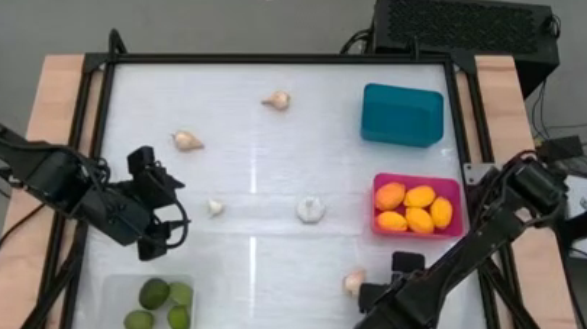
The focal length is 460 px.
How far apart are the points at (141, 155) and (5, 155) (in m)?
0.197
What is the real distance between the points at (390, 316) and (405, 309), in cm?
5.2
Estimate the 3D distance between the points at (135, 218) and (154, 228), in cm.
11.1
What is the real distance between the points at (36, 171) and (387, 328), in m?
0.571
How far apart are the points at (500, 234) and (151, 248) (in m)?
0.501
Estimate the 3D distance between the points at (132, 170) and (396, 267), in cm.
51.7
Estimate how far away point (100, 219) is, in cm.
59.6
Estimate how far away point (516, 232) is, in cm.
61.8
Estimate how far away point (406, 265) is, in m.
0.870
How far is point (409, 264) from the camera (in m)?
0.870
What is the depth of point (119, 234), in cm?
60.5
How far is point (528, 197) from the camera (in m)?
0.658
